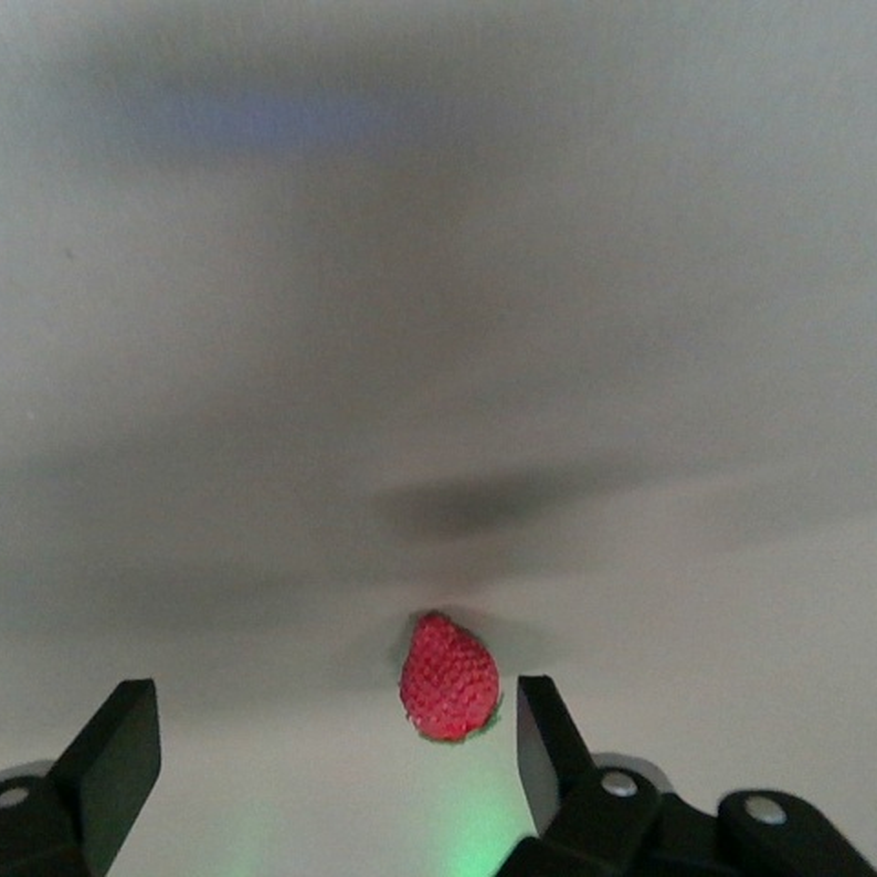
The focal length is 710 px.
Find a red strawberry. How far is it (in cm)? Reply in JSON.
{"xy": [450, 671], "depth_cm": 20.6}
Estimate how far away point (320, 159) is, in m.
0.141
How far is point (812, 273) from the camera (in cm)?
14.8
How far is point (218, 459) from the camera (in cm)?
18.9
